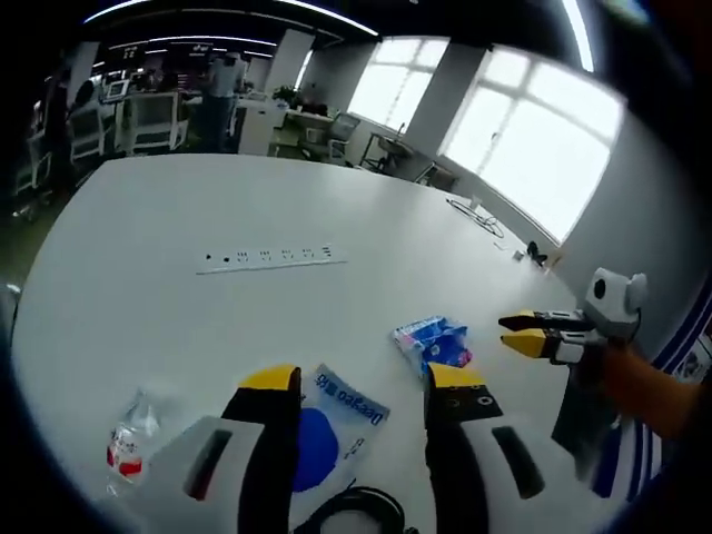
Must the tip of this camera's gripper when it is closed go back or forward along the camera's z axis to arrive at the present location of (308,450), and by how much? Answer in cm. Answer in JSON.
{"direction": "forward", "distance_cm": 5.1}

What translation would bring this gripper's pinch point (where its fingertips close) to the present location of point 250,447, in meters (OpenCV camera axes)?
(-0.029, 0.002, -0.078)

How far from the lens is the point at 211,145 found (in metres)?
1.882

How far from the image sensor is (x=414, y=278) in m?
0.505

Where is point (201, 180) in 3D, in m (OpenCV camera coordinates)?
(-0.431, -0.225, 0.492)

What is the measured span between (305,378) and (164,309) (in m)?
0.213

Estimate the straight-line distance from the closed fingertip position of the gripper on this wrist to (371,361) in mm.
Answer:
202

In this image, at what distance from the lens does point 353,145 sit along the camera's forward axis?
3052 millimetres

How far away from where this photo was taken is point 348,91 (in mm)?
3696

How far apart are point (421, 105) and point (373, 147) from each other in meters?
0.906

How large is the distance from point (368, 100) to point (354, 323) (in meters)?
4.186

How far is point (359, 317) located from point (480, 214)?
138.9 centimetres

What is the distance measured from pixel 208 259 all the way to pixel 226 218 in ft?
0.434

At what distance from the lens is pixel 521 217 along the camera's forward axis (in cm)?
183.4

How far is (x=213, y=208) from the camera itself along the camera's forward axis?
0.426 meters

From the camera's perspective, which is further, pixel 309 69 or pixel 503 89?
pixel 309 69

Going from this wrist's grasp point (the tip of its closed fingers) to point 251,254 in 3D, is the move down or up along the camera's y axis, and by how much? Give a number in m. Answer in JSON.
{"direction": "up", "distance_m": 0.068}

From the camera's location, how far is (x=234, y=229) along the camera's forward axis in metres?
0.403

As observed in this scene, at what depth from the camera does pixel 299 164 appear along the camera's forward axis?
825mm

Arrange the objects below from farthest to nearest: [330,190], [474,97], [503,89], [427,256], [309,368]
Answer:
[474,97] > [503,89] > [330,190] > [427,256] > [309,368]

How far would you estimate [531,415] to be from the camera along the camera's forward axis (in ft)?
0.980

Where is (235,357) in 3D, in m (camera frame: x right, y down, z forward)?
(-0.151, 0.111, 0.234)

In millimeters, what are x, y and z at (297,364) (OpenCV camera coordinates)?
(-80, 123, 264)

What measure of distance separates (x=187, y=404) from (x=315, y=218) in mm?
467

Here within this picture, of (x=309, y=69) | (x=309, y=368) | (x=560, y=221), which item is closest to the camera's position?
(x=309, y=368)

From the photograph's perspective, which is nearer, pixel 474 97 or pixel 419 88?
pixel 474 97

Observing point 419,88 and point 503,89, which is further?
point 419,88
